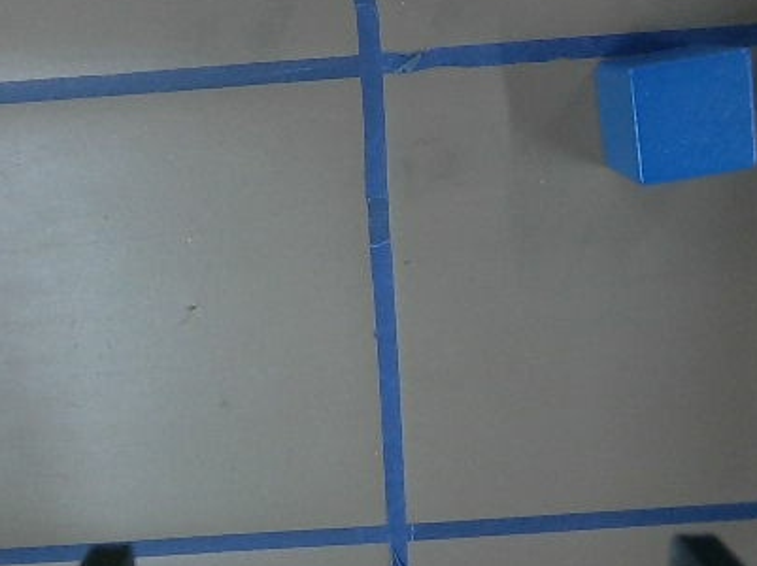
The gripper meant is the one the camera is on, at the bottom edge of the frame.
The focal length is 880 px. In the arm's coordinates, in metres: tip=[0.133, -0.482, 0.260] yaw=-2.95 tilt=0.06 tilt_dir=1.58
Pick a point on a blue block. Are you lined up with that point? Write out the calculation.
Blue block: at (678, 110)
Going straight down, the gripper lands at: (364, 269)
Error right in the image ≈ 0.125 m
Error up in the image ≈ 0.073 m
Image right, in the arm's axes = (cos(yaw), sin(yaw)) = (cos(-2.95), sin(-2.95)) = (-0.982, -0.190)
Image up, in the arm's axes = (-sin(yaw), cos(yaw)) = (0.190, -0.982)
Move = error right * image right + error up * image up = 0.125 * (-0.982, -0.190) + 0.073 * (0.190, -0.982) = (-0.109, -0.095) m
Target = tip + move = (0.133, -0.482) + (-0.109, -0.095) = (0.024, -0.577) m
Distance to move = sqrt((-0.109)^2 + (-0.095)^2) = 0.145 m
Lined up (within 0.02 m)? 0.145 >= 0.02, so no
